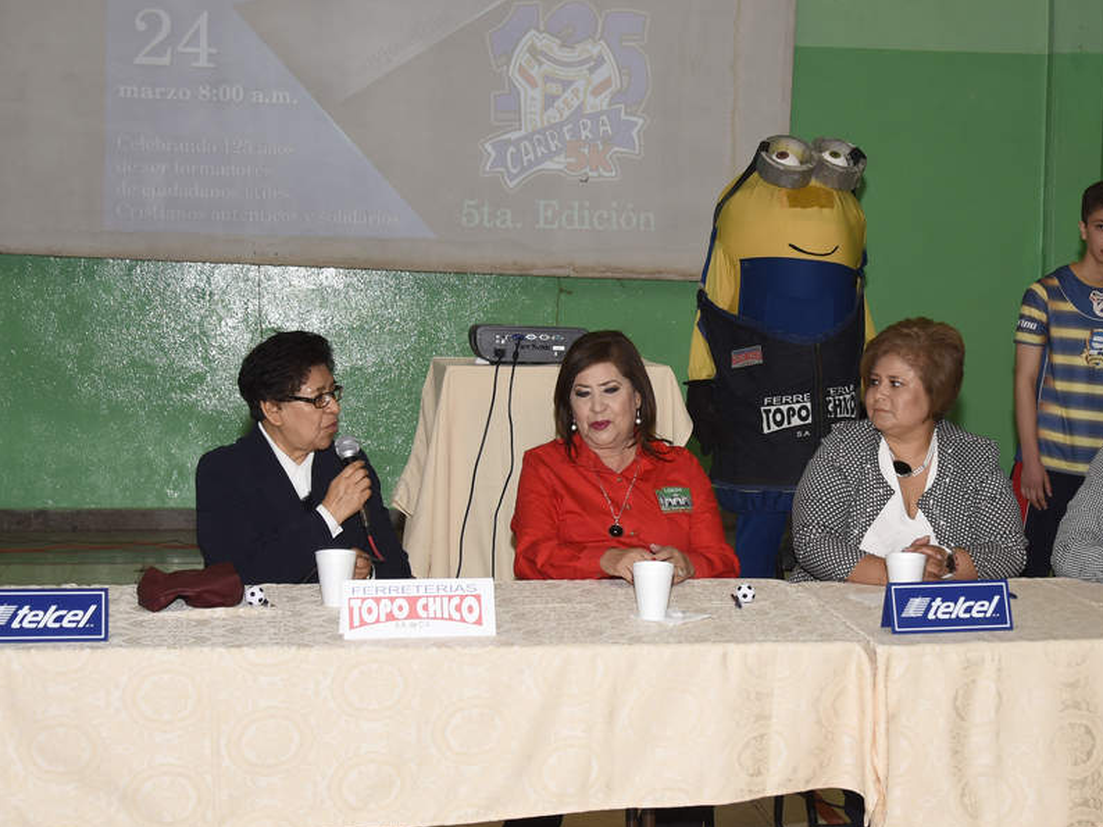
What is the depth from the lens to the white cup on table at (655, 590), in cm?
240.6
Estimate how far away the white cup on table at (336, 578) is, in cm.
245.3
